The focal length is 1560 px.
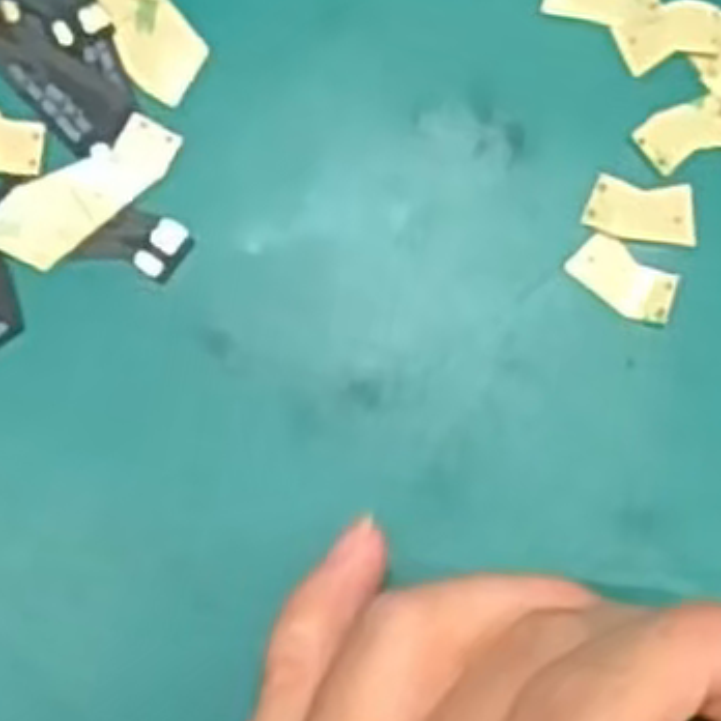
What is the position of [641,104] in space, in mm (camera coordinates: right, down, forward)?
(53, -48, 293)

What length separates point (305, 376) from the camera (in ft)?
0.93

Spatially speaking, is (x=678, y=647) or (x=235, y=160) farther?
(x=235, y=160)

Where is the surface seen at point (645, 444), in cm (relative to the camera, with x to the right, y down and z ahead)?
(5.2, 1.5, 28.2)

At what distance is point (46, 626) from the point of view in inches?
11.04

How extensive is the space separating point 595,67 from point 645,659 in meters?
0.13

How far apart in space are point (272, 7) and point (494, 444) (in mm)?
91

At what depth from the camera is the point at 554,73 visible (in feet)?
0.97

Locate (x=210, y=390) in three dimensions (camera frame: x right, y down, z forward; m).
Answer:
(-0.027, 0.006, 0.284)

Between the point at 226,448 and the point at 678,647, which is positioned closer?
the point at 678,647

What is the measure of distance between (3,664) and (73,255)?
0.244 ft

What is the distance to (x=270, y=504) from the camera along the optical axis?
0.28 m

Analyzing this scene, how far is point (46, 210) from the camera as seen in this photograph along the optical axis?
0.29 metres

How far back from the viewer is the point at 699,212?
0.951 feet

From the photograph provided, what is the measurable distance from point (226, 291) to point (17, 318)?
0.04 meters

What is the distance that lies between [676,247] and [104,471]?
0.369 feet

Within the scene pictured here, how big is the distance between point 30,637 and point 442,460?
8.0 cm

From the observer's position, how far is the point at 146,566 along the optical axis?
0.921 ft

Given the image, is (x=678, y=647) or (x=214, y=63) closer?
(x=678, y=647)

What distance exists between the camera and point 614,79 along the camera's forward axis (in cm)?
29.4

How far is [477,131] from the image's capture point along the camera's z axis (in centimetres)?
29.2
